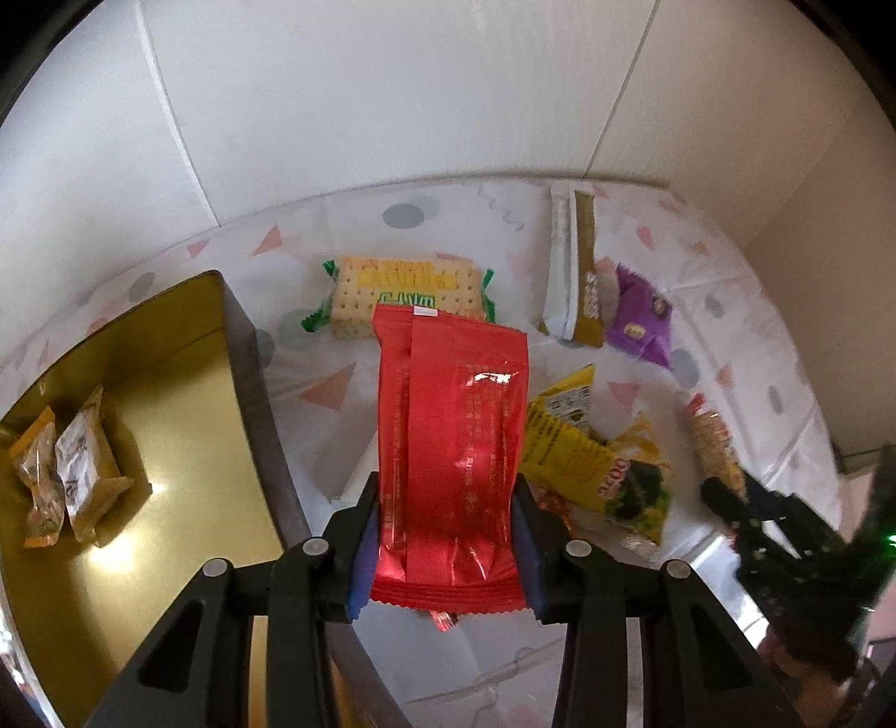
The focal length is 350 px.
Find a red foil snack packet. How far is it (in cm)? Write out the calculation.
Position in the image: (451, 448)
Edge pixels: (378, 466), (518, 469)
Span in the image = √((518 - 378)² + (469 - 466)²) = 140 px
Actual span ≈ 4.3 cm
Distance from the camera = focal length × actual span / span in the image = 350 × 4.3 / 140 = 10.8 cm
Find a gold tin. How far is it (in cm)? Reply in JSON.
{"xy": [168, 426], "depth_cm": 16.0}
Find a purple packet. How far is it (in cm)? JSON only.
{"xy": [642, 320], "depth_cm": 19.4}
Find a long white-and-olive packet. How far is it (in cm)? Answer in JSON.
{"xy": [577, 280], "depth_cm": 21.3}
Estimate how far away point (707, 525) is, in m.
0.17
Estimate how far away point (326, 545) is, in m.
0.07
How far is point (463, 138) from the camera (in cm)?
24.0
